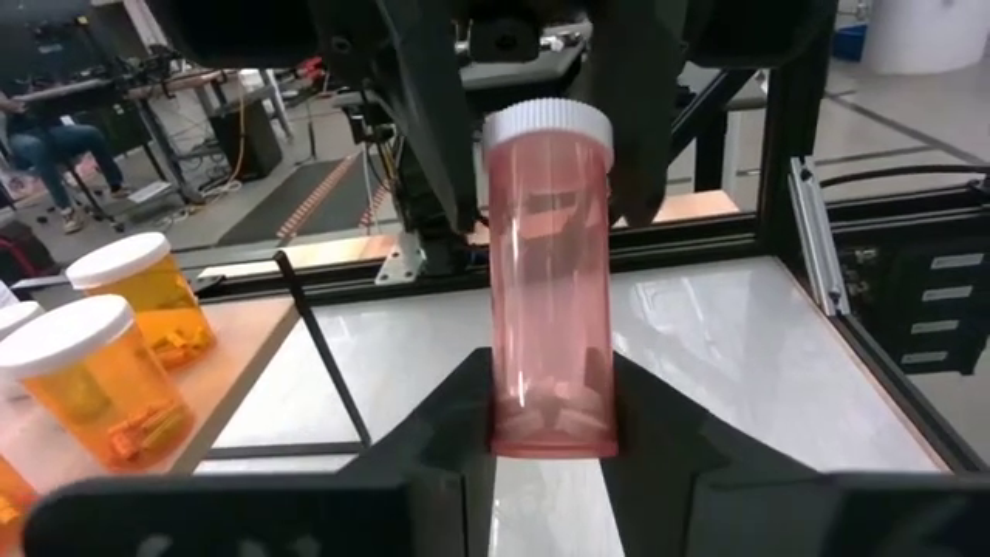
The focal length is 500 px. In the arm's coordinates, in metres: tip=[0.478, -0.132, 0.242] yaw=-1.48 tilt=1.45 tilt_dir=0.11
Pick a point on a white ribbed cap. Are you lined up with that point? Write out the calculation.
White ribbed cap: pixel (542, 115)
Going straight down, the gripper lands at: (545, 370)
Offset right in the image ≈ 0.005 m
Offset up in the image ≈ 0.008 m
Image right, in the arm's axes = (cos(yaw), sin(yaw)) = (cos(-1.48), sin(-1.48)) = (0.091, -0.996)
Image up, in the arm's axes = (-sin(yaw), cos(yaw)) = (0.996, 0.091)
Move = offset right × image right + offset up × image up = 0.005 × (0.091, -0.996) + 0.008 × (0.996, 0.091) = (0.008, -0.004) m
Target = tip + move = (0.478, -0.132) + (0.008, -0.004) = (0.486, -0.136) m
Length of the move = √(0.008² + (-0.004)²) = 0.009 m
Lined up (within 0.02 m)? 0.009 < 0.02, so yes
